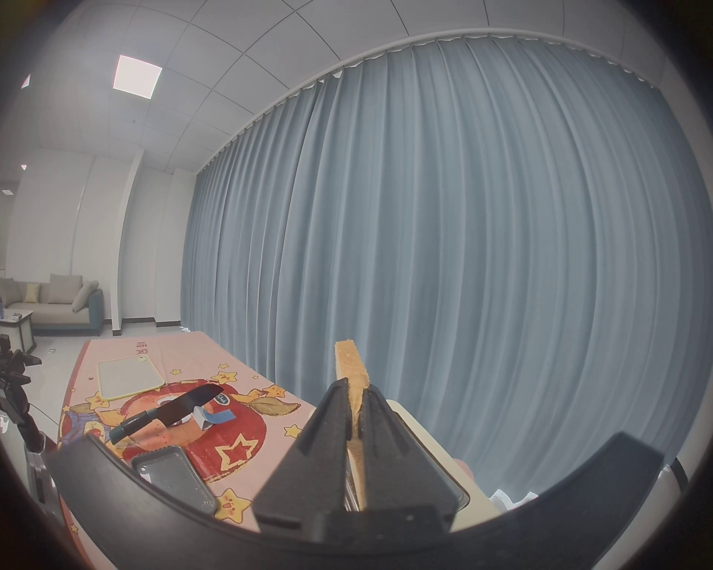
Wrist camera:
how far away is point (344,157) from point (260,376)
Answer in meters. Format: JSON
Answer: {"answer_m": 1.19}
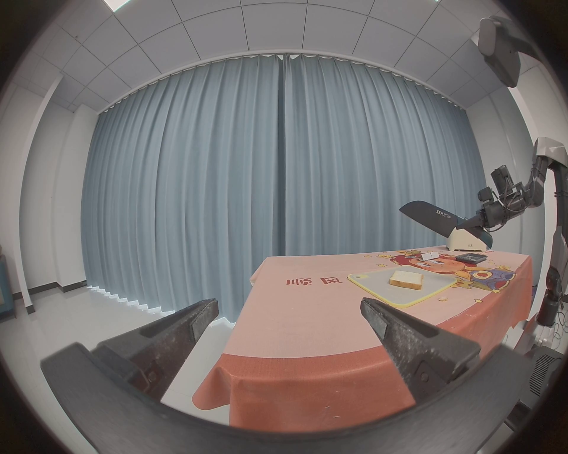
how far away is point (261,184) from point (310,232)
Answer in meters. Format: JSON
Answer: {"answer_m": 0.54}
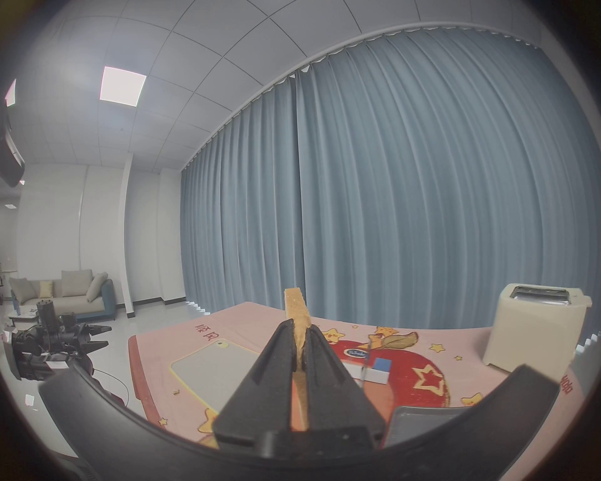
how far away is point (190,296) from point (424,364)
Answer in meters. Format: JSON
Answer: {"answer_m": 3.56}
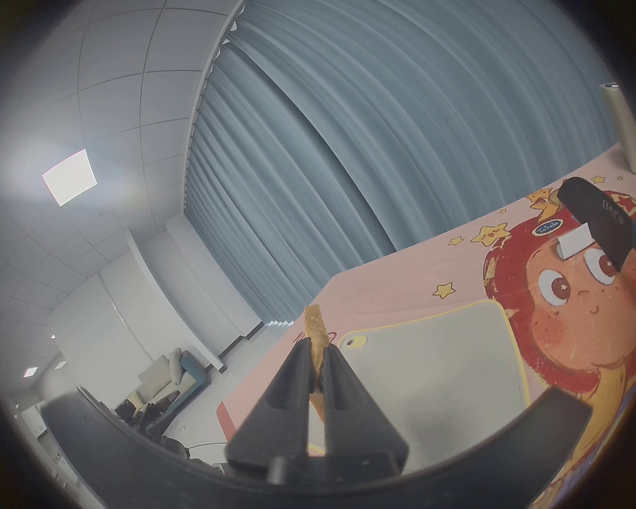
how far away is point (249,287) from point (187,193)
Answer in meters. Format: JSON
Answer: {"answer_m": 1.95}
